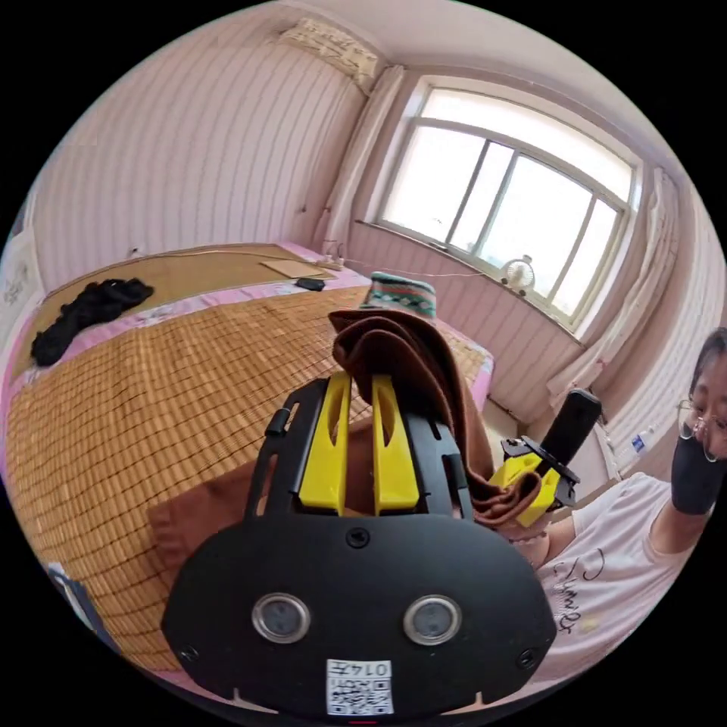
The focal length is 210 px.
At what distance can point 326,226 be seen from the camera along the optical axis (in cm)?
220.5

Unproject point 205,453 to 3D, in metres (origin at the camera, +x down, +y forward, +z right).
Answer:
(0.190, 0.387, -0.366)

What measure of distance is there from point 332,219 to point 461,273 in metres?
1.552

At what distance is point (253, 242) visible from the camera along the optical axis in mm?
1854

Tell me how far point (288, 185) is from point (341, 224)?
0.786 meters

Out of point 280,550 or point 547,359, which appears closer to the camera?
point 280,550

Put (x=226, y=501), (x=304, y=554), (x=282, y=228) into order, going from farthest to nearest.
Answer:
(x=282, y=228), (x=226, y=501), (x=304, y=554)

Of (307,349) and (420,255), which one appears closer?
(307,349)

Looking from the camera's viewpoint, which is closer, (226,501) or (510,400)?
(226,501)

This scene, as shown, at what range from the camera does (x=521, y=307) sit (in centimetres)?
162.3

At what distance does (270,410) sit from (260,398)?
5.3cm

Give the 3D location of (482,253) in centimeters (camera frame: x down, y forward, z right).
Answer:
(-119.1, 178.0, 119.2)

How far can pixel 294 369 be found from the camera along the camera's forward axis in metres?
0.702

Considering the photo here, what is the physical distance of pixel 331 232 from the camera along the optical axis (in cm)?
215.9

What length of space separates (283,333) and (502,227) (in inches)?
86.97

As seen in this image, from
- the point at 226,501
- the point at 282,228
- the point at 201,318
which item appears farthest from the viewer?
the point at 282,228

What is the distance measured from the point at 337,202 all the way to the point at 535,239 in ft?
6.949

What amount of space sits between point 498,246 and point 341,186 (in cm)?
182.5

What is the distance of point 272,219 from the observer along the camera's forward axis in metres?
1.832

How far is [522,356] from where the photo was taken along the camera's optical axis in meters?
1.769

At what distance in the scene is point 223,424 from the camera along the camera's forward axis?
1.518 feet

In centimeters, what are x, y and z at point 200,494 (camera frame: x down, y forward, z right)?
(23.6, 29.5, -31.7)

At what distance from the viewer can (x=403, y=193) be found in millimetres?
1945
